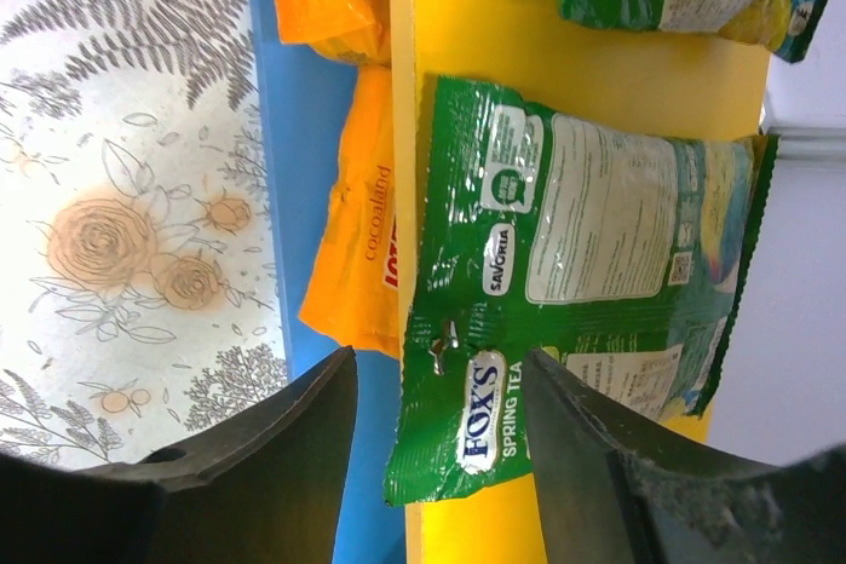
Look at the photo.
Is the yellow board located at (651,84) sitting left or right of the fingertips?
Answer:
right
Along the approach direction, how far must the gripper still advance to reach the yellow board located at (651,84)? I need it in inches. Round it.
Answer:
4 in
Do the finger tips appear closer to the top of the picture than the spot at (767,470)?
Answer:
yes
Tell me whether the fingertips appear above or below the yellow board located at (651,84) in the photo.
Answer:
below
